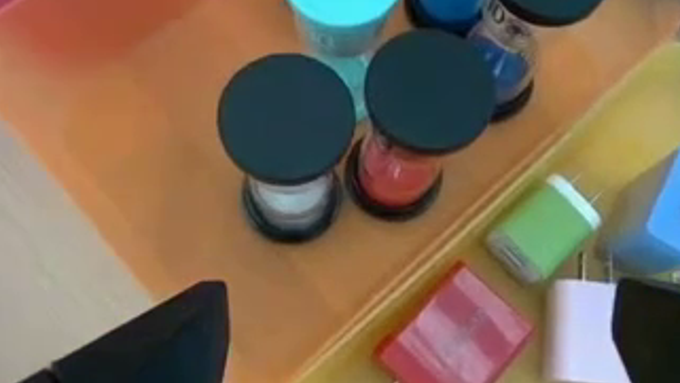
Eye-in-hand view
Of the spot at pixel (344,335) and the spot at pixel (26,98), the one nearer the lens is the spot at pixel (344,335).
Relative to the camera, the spot at pixel (600,73) sits at a depth of 35 cm.
The z-distance from the camera to the spot at pixel (500,153) is 34 cm.
The depth of the spot at pixel (225,348) is 11 cm.
The spot at pixel (598,87) lies at roughly 35 cm from the camera.
In the real scene, the spot at pixel (500,153) and the spot at pixel (26,98) are separated by 23 cm, point to point.
As the crow flies, the spot at pixel (344,335) to the spot at pixel (240,144) is 8 cm.
